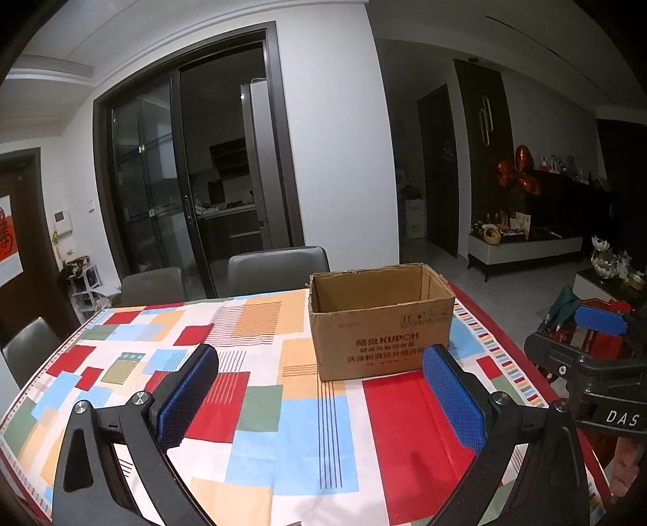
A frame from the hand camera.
Now find how far the patchwork cloth located at (259, 405) is from point (471, 194). Answer in m. Reply in plain English.

Roughly 2.65 m in a straight line.

Find the distance between point (221, 90) and the camera. Answer in m. Reply in plain English.

Depth: 2.48 m.

I want to know how far the patchwork cloth located at (259, 405) is from the camera. Answer in m. Reply in plain English.

Roughly 0.39 m.

Estimate the distance between the camera and the open brown cardboard box located at (381, 324). Answer in m. Reply in plain English.

The depth is 0.36 m.

Identify the one closer to the camera: point (364, 427) or point (260, 241). Reply in plain English.

Point (364, 427) is closer.

Estimate depth: point (219, 119). Answer in m. Reply in plain English.

Approximately 2.94 m.

Quick one: depth of point (471, 194), in m? Reply in plain English.

Around 2.14 m.

